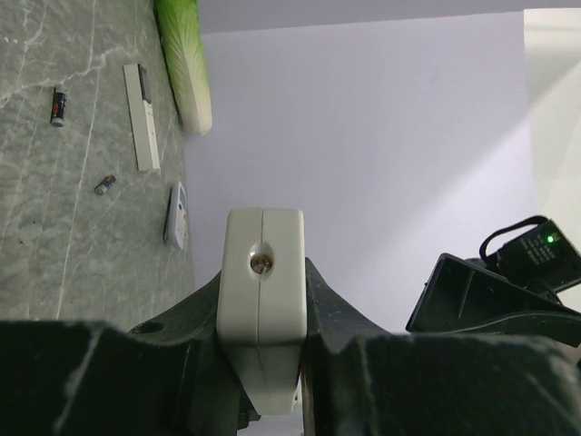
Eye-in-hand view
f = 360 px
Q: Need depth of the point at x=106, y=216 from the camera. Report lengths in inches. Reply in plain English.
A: The z-distance from the camera to the point at x=106, y=216 is 16.4 inches.
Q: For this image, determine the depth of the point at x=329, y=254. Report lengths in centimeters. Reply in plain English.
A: The point at x=329, y=254 is at a depth of 84.6 centimeters.
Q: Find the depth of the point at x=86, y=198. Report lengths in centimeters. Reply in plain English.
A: The depth of the point at x=86, y=198 is 37.7 centimeters.
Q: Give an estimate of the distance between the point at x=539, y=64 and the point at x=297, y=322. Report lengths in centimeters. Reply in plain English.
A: The actual distance between the point at x=539, y=64 and the point at x=297, y=322 is close to 118.4 centimeters.
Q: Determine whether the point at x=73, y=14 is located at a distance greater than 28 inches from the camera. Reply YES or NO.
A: NO
